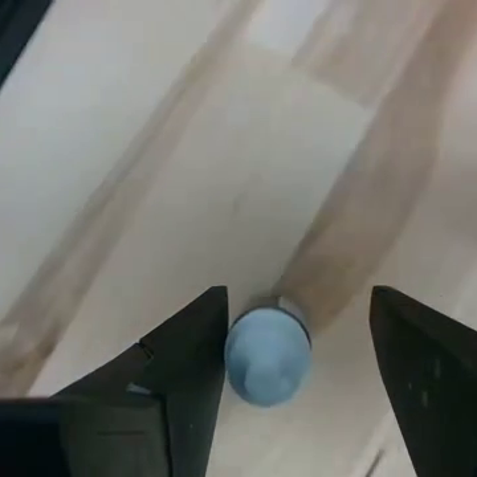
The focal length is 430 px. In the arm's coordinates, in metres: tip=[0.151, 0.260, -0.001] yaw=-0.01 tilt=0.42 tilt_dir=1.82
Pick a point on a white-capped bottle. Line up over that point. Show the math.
White-capped bottle: at (268, 357)
Where the gripper would land: (310, 307)
Offset right in the picture ≈ -0.007 m
Offset up in the picture ≈ -0.006 m
Picture right, in the arm's axes = (cos(yaw), sin(yaw)) = (cos(-0.01), sin(-0.01)) = (1.000, -0.010)
Picture up, in the arm's axes = (-sin(yaw), cos(yaw)) = (0.010, 1.000)
Move = offset right * picture right + offset up * picture up = -0.007 * (1.000, -0.010) + (-0.006) * (0.010, 1.000) = (-0.007, -0.006) m
Goal = tip + move = (0.151, 0.260) + (-0.007, -0.006) = (0.144, 0.254) m
Distance to move = sqrt((-0.007)^2 + (-0.006)^2) = 0.009 m
Lined up before the move (within 0.02 m)? 0.009 < 0.02, so yes
